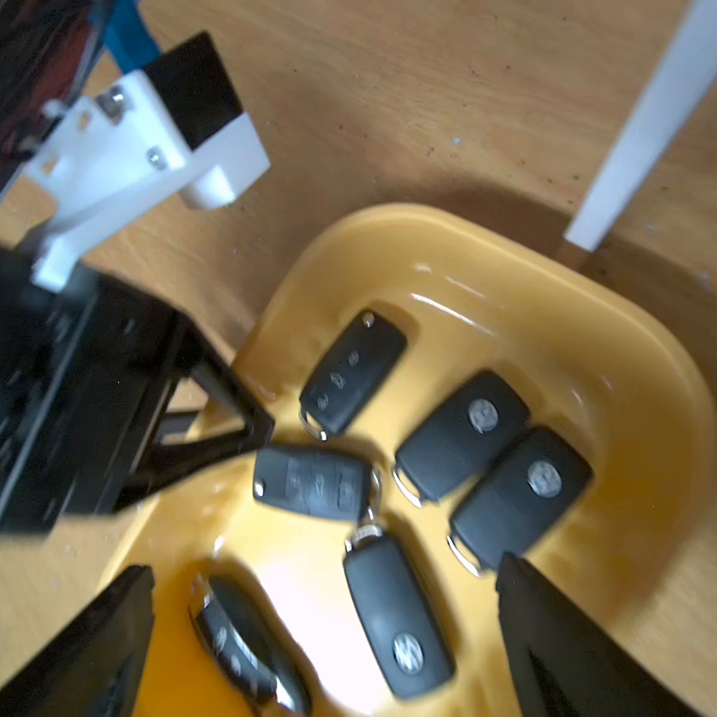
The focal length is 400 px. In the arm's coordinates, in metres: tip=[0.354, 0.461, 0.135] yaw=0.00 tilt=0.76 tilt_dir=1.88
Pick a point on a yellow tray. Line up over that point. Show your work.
Yellow tray: pixel (486, 305)
Spot straight below the gripper: (382, 521)
Error right in the picture ≈ 0.057 m
Error up in the picture ≈ 0.097 m
Picture right, in the arm's axes = (cos(yaw), sin(yaw)) = (cos(0.00), sin(0.00)) = (1.000, 0.000)
Picture up, in the arm's axes = (-sin(yaw), cos(yaw)) = (0.000, 1.000)
Move = error right * picture right + error up * picture up = 0.057 * (1.000, 0.000) + 0.097 * (0.000, 1.000) = (0.057, 0.097) m
Goal = tip + move = (0.354, 0.461) + (0.057, 0.097) = (0.411, 0.558) m
Distance to move = sqrt(0.057^2 + 0.097^2) = 0.113 m
Lined up to begin with (within 0.02 m)? 0.113 >= 0.02, so no
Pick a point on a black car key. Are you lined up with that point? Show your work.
Black car key: pixel (354, 367)
Spot straight below the gripper: (382, 521)
Error right in the picture ≈ -0.010 m
Error up in the picture ≈ 0.072 m
Picture right, in the arm's axes = (cos(yaw), sin(yaw)) = (cos(0.00), sin(0.00)) = (1.000, 0.000)
Picture up, in the arm's axes = (-sin(yaw), cos(yaw)) = (0.000, 1.000)
Move = error right * picture right + error up * picture up = -0.010 * (1.000, 0.000) + 0.072 * (0.000, 1.000) = (-0.010, 0.072) m
Goal = tip + move = (0.354, 0.461) + (-0.010, 0.072) = (0.344, 0.533) m
Distance to move = sqrt((-0.010)^2 + 0.072^2) = 0.073 m
Lined up (within 0.02 m)? 0.073 >= 0.02, so no
